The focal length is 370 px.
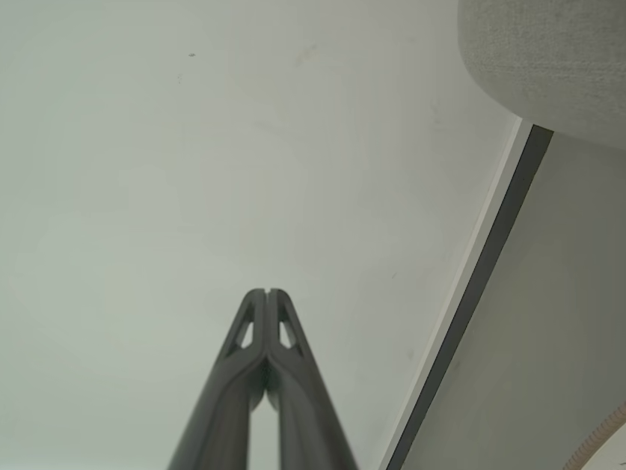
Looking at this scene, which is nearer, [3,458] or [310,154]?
[310,154]

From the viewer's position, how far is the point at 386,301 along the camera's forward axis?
76.3 centimetres

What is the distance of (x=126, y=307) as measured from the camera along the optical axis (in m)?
0.681

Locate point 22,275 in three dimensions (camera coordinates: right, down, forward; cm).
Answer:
(-54.5, 7.3, 61.9)

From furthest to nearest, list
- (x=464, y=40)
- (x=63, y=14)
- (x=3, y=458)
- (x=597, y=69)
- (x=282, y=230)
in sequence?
(x=3, y=458)
(x=282, y=230)
(x=63, y=14)
(x=464, y=40)
(x=597, y=69)

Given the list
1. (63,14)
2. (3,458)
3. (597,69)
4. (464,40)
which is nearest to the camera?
(597,69)

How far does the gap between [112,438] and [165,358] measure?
313 mm

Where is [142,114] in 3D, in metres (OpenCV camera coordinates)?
(-0.261, -0.184, 0.553)

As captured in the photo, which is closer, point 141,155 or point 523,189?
point 141,155

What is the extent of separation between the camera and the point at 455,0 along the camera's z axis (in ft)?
1.857

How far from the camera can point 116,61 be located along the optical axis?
0.520 m

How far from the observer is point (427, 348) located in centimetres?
83.1

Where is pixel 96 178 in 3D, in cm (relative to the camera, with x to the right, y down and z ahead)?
(-35.6, -9.5, 57.8)

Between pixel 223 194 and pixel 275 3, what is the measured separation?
28.3 cm

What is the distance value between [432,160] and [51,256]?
697 mm

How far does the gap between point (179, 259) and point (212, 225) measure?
0.308 ft

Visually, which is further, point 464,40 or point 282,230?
point 282,230

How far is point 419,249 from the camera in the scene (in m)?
0.724

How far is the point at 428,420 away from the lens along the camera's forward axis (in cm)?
90.4

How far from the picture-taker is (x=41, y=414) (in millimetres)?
754

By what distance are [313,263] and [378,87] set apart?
12.26 inches

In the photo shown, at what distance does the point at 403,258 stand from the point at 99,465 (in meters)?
0.944

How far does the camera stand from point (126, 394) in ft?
2.523
